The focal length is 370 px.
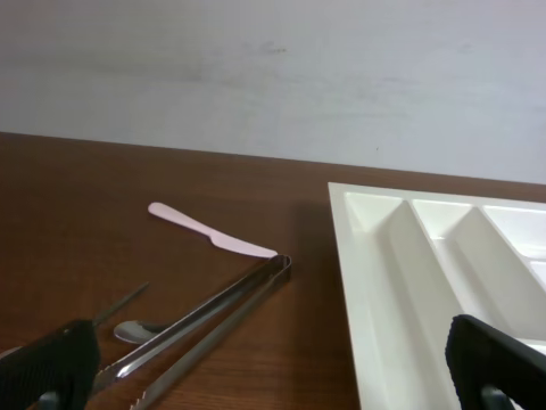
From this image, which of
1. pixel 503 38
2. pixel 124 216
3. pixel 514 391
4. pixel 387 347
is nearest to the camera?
pixel 514 391

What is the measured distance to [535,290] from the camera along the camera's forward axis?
31.0cm

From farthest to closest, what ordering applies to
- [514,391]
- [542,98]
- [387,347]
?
[542,98] > [387,347] > [514,391]

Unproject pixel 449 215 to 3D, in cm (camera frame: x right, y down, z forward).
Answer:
(20.9, 1.3, 43.3)

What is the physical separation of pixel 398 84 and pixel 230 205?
1.050 feet

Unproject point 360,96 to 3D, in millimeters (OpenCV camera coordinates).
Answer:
(136, -170, 576)

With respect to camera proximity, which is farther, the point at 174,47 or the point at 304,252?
the point at 174,47

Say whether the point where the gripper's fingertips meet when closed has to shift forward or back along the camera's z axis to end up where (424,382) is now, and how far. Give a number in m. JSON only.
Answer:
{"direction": "forward", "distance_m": 0.180}

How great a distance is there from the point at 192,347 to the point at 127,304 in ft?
0.246

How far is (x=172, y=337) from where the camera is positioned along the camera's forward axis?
28.9cm

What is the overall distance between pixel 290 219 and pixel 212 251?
0.115m

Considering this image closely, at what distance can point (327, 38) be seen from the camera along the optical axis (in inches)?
21.31

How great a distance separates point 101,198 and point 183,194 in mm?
102

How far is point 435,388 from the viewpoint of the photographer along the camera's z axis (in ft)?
0.889

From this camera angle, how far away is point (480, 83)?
55.4 cm

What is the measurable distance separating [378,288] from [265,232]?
0.463 feet

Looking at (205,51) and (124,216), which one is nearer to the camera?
(124,216)

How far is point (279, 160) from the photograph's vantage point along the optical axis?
0.623m

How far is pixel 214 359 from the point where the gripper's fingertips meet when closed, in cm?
20.6

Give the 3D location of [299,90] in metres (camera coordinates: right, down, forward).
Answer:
(0.042, -0.179, 0.579)

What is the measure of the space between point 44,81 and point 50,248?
36.3 cm

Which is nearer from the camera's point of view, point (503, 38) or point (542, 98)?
point (503, 38)

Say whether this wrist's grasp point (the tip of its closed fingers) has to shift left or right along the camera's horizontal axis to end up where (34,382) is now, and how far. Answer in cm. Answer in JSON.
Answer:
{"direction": "left", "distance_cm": 4.6}

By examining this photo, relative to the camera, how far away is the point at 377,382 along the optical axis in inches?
8.31

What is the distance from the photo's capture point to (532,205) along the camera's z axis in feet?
1.428

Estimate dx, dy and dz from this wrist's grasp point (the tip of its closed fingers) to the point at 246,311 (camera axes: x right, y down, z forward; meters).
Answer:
(-0.023, 0.059, 0.226)

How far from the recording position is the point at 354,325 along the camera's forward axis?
0.816 feet
